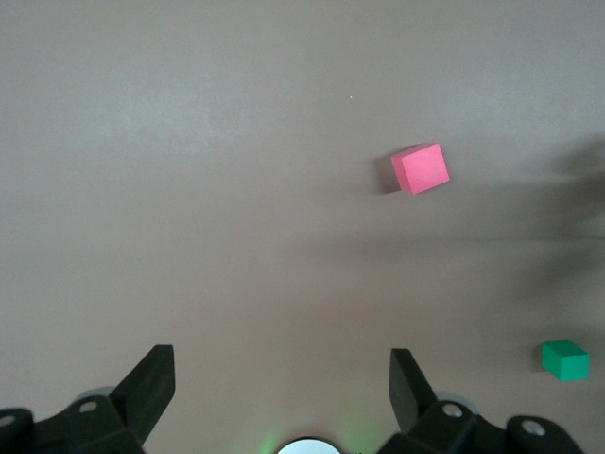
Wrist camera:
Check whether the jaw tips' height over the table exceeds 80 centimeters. No.
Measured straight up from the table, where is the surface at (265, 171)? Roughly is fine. Its height is 0 centimeters.
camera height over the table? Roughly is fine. It's 61 centimeters up.
